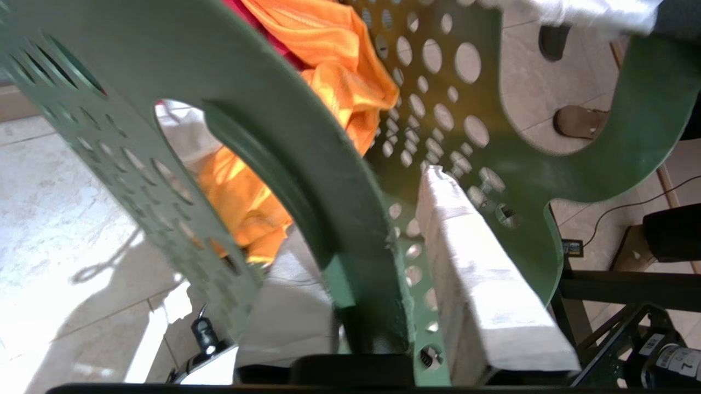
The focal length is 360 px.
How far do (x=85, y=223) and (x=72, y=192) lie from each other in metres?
0.062

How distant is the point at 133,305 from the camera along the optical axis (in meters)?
0.652

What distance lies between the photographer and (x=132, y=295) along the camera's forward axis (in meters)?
0.654

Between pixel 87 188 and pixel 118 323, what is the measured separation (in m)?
0.255

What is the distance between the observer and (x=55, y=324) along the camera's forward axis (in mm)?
600

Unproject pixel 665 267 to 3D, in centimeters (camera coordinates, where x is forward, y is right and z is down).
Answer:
(105.6, 94.9, 21.6)

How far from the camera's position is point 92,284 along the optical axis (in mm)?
633

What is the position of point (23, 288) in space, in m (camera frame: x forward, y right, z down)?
(0.592, -0.547, 0.155)

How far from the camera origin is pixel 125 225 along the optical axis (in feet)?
2.200

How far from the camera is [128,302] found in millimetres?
650

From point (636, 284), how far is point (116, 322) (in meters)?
1.010

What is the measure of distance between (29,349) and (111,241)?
20.5 centimetres

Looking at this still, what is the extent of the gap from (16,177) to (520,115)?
1162mm

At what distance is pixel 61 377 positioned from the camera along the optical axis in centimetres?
58.6

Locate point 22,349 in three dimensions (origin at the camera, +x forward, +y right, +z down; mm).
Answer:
(577, -533, 252)

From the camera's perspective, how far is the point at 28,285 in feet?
1.951

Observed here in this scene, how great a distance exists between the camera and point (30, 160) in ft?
2.035

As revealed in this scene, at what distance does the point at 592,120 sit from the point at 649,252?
0.427 metres
